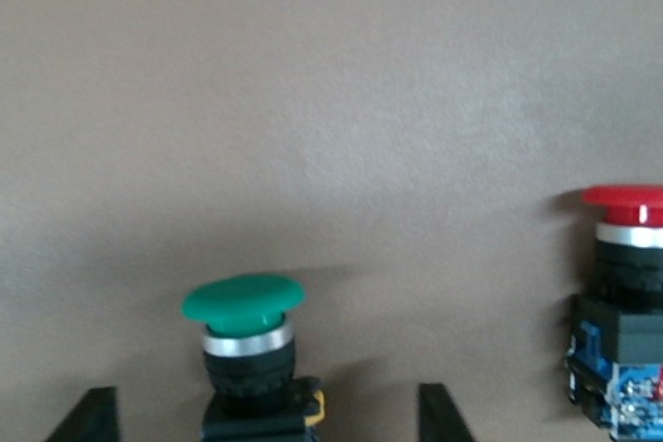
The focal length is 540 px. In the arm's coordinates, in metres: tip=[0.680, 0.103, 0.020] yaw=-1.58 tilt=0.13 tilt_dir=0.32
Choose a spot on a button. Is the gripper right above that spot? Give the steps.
Button: at (247, 402)
Spot straight below the gripper: (267, 397)
Offset right in the picture ≈ -0.006 m
Offset up in the picture ≈ -0.001 m
Picture right, in the arm's axes = (cos(yaw), sin(yaw)) = (cos(-1.58), sin(-1.58)) = (-0.009, -1.000)
Picture up, in the arm's axes = (-sin(yaw), cos(yaw)) = (1.000, -0.009)
Move = offset right * picture right + offset up * picture up = -0.006 * (-0.009, -1.000) + (-0.001) * (1.000, -0.009) = (-0.001, 0.006) m
New position = tip + move = (0.680, 0.103) + (-0.001, 0.006) = (0.679, 0.109) m
Distance to move = sqrt((-0.001)^2 + 0.006^2) = 0.006 m
Lined up (within 0.02 m)? 0.006 < 0.02, so yes
